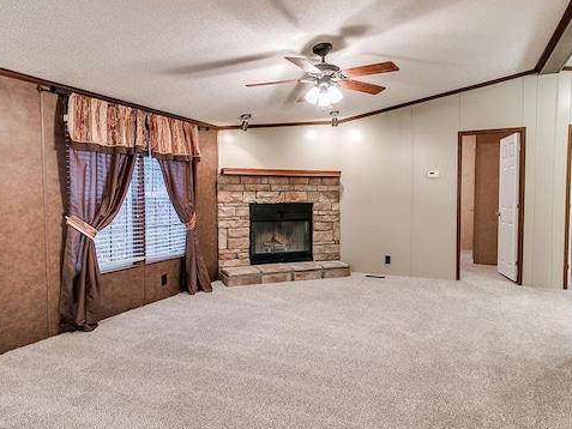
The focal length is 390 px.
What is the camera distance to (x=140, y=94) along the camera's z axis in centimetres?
399

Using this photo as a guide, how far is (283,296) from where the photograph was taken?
476 centimetres

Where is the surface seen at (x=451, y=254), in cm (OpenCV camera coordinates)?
(226, 54, 544)

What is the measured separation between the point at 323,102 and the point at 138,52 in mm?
1528

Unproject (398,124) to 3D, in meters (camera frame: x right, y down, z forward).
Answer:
(1.63, -1.32, 5.71)

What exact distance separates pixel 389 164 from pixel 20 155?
4.55 meters

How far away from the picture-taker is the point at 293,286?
5205 mm

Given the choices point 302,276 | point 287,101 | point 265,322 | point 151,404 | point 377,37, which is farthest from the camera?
point 302,276

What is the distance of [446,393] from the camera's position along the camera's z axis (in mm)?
2493

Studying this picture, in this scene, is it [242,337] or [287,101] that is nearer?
[242,337]

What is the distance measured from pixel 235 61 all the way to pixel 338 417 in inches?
108

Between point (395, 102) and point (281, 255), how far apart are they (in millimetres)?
2758

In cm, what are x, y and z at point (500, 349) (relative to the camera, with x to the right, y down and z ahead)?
(168, 106, 316)

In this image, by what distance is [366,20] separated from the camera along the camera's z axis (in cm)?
268

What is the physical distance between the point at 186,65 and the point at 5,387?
2.72m

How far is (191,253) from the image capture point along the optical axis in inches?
196

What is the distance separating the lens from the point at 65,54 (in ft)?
9.47

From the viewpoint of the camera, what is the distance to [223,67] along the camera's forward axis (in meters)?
3.39

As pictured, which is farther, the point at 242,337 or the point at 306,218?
the point at 306,218

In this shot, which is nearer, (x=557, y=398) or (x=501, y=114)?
(x=557, y=398)

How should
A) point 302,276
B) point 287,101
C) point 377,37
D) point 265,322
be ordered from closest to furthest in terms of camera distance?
1. point 377,37
2. point 265,322
3. point 287,101
4. point 302,276

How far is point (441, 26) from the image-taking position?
2894 mm

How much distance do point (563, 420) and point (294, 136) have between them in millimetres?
4705
